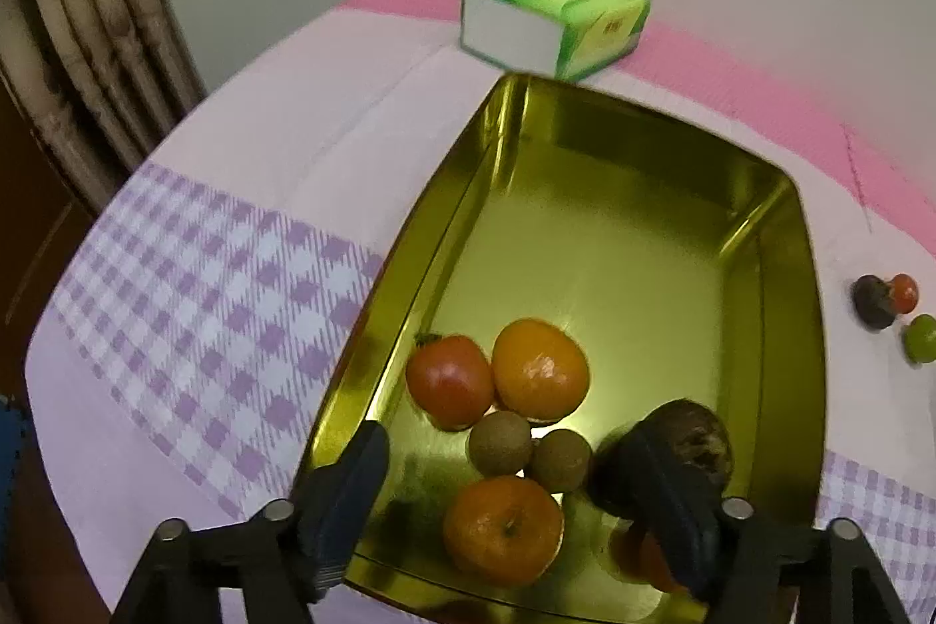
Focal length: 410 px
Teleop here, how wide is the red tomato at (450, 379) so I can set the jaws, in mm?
roughly 31 millimeters
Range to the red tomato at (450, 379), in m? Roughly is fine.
roughly 0.14 meters
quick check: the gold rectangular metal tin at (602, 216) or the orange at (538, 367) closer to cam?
the orange
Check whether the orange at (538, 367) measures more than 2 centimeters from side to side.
yep
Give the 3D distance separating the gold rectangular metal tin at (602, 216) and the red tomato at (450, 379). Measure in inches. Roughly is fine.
roughly 5 inches
